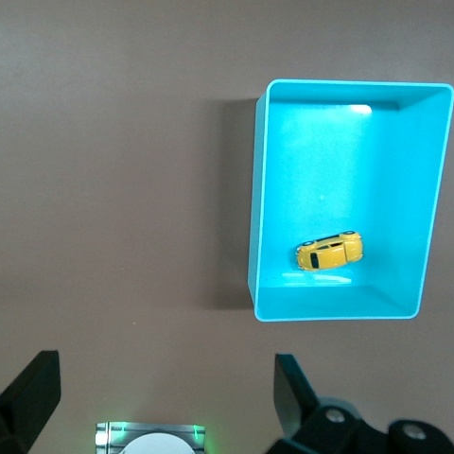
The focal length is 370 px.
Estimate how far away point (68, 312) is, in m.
0.601
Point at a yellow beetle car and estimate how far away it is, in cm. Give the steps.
Pixel: (334, 251)
Edges: (297, 260), (361, 244)
Apparent span = √((361 − 297)² + (260 − 244)²) = 66 px
Physical span ≈ 10.0 cm
Depth = focal length × physical span / apparent span = 370 × 10.0 / 66 = 56.1 cm
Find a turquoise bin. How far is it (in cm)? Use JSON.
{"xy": [348, 158], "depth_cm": 56.5}
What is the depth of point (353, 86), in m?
0.455
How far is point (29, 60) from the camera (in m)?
0.513
